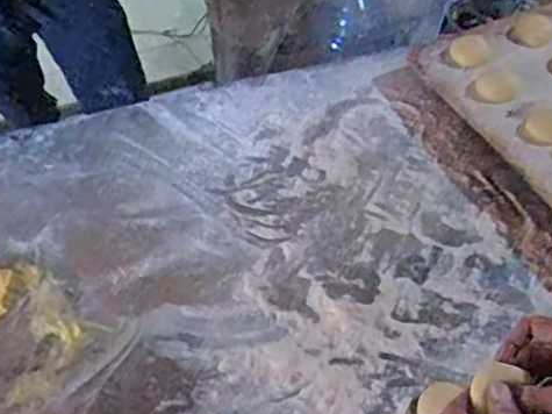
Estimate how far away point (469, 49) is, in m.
0.904
